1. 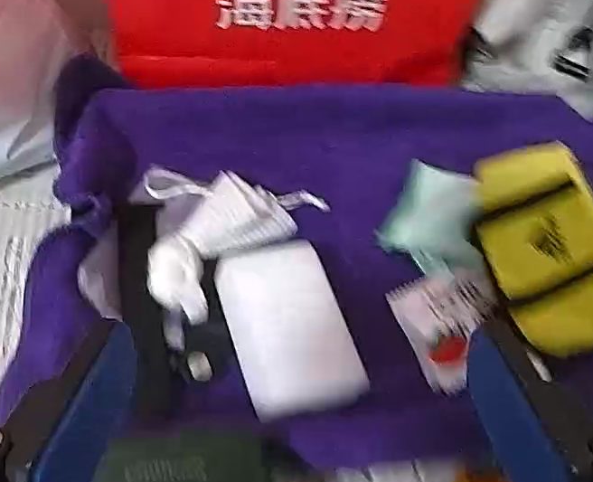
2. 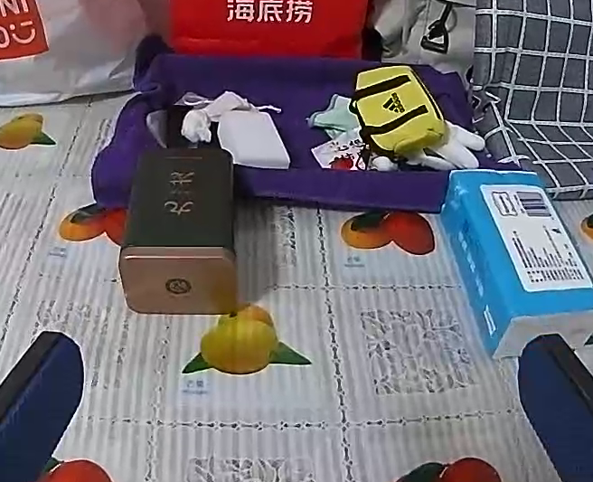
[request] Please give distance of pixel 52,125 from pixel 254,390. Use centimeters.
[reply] About 37.2 cm, straight-line.
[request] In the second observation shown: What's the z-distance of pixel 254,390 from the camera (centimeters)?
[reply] Maybe 37.1 cm.
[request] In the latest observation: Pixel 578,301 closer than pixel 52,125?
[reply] Yes.
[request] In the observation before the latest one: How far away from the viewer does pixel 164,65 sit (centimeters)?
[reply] The camera is 33.2 cm from pixel 164,65.
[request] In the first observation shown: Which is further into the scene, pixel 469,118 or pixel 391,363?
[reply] Farther: pixel 469,118
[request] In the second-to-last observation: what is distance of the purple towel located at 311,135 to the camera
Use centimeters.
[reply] I'd estimate 35.5 cm.
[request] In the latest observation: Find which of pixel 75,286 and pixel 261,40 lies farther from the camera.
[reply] Pixel 261,40 is the farther one.
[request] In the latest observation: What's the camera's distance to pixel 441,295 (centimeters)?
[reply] It's roughly 44.6 cm from the lens.
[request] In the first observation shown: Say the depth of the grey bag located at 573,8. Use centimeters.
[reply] The camera is 32.8 cm from the grey bag located at 573,8.
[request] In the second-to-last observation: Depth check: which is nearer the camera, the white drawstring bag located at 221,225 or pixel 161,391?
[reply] It looks like pixel 161,391 is nearer.
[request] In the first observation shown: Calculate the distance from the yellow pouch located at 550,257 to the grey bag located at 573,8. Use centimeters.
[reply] Just about 19.1 cm.
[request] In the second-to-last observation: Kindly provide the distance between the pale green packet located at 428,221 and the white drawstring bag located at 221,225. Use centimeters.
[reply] I get 11.9 cm.
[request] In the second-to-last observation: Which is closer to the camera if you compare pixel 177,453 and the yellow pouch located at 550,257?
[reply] Going with pixel 177,453.
